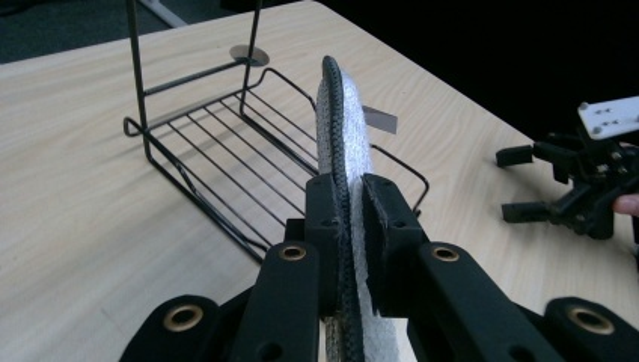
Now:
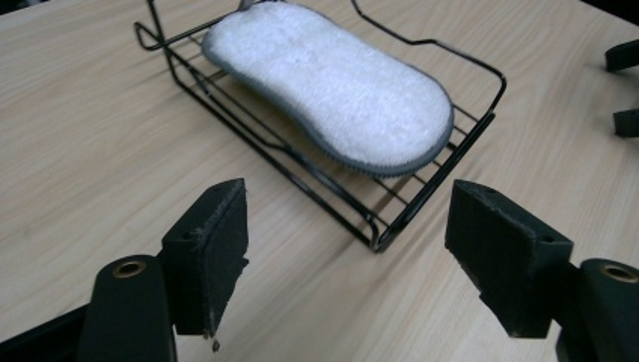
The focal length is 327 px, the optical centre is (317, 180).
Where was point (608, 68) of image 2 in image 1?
[498, 164]
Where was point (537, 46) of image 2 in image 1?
[450, 140]
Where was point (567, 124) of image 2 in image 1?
[471, 210]
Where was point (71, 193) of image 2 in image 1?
[39, 275]
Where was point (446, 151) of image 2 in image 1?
hidden
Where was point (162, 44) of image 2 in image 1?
[142, 131]
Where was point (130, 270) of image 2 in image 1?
on the gripper
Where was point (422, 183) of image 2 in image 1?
hidden
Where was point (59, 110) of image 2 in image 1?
[26, 184]
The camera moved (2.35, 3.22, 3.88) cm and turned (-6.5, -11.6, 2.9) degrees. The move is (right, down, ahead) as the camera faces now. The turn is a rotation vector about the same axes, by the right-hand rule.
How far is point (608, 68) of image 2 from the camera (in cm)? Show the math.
Same point in image 1: (498, 164)
Lens distortion: small
With the camera's turn undone = (498, 164) rotated by (6.5, 11.6, -2.9) degrees = (598, 108)
Parallax in y = 108 - 68 = 40 px
Pixels from centre = 108 - 180 = -72 px
Depth = (focal length * move down - pixels from centre * move ahead) / parallax = (327 * 3.22 - (-72) * 3.88) / 40 = (1052.94 - (-279.36)) / 40 = 1332.3 / 40 = 33.3 cm
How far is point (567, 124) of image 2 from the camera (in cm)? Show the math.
Same point in image 1: (471, 210)
Lens distortion: small
With the camera's turn undone = (471, 210) rotated by (6.5, 11.6, -2.9) degrees = (562, 164)
Parallax in y = 164 - 124 = 40 px
Pixels from centre = 164 - 180 = -16 px
Depth = (focal length * move down - pixels from centre * move ahead) / parallax = (327 * 3.22 - (-16) * 3.88) / 40 = (1052.94 - (-62.08)) / 40 = 1115.02 / 40 = 27.9 cm
